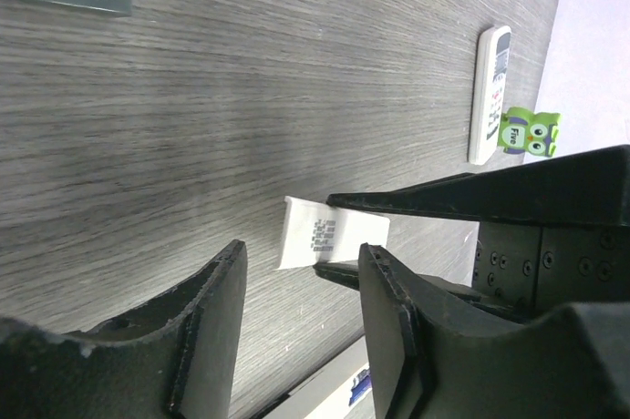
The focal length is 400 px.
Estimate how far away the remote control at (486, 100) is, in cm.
38.8
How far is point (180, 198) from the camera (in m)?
0.146
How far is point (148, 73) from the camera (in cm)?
12.5
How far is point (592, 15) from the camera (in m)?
0.632
